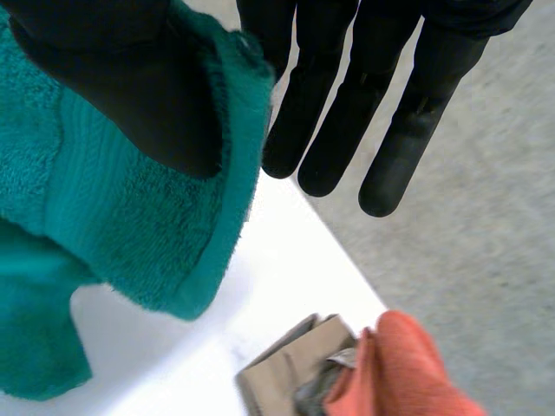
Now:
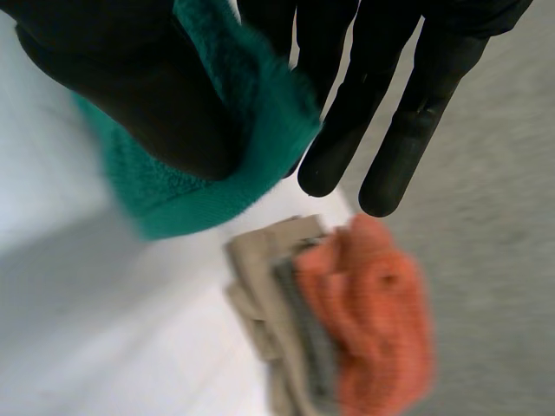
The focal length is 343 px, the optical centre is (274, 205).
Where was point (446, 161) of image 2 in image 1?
[466, 225]
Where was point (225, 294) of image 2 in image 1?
out of view
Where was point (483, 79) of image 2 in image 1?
[491, 137]
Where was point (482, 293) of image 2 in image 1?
[538, 369]
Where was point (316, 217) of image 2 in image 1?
[337, 318]
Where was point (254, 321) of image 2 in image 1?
out of view
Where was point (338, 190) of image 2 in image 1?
[352, 265]
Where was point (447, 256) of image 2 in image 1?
[487, 329]
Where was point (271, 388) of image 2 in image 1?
out of view
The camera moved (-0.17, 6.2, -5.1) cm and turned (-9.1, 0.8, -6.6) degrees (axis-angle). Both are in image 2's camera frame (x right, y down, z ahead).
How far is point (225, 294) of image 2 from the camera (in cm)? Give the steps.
Match in image 1: out of view, so can't triangulate
Estimated depth ≈ 38.9 cm
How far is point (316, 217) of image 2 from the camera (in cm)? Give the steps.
Match in image 1: (337, 318)
Lens distortion: small
Corrected for the turn = (337, 318) rotated by (9.1, -0.8, 6.6) degrees = (320, 266)
Disparity in y = 266 - 217 = 49 px
Pixels from centre = 266 - 205 = 61 px
Depth = (focal length × move down - pixels from centre × move ahead) / disparity = (343 × 6.2 - 61 × (-5.1)) / 49 = (2126.6 - (-311.1)) / 49 = 2437.7 / 49 = 49.7 cm
